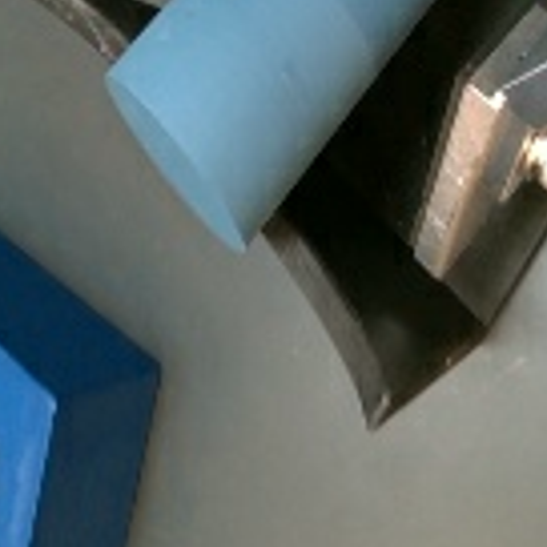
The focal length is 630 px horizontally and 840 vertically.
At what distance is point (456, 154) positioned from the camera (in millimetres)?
114

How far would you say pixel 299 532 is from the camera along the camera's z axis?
0.21 metres

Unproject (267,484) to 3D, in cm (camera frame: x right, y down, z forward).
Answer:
(-0.2, 5.2, 21.3)

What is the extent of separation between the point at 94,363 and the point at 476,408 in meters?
0.12

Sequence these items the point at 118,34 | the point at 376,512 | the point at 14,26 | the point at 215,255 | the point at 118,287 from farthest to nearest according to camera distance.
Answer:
the point at 14,26, the point at 118,287, the point at 215,255, the point at 376,512, the point at 118,34

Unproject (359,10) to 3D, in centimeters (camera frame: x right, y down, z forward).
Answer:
(1.7, -3.9, 12.3)

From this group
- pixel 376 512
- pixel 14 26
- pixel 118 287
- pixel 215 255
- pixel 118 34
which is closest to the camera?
pixel 118 34

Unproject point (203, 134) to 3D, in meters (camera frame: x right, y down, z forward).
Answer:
(-0.013, -0.019, 0.115)

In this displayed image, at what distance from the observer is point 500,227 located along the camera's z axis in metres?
0.16

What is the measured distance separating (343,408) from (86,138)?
131mm

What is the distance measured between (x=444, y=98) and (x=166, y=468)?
140 mm

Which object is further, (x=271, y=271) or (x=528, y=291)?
(x=271, y=271)

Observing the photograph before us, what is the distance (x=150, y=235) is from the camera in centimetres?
23.4

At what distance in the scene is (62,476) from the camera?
204 millimetres

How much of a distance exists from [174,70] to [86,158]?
0.472ft

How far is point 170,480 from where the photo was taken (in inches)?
9.24

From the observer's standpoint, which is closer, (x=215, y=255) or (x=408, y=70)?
(x=408, y=70)

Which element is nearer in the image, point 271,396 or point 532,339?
point 532,339

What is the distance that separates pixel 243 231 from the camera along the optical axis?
0.12m

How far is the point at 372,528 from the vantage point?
7.65 inches

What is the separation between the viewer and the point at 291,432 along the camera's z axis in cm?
20.7

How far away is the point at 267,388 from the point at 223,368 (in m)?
0.02

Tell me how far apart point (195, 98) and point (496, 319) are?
0.324ft
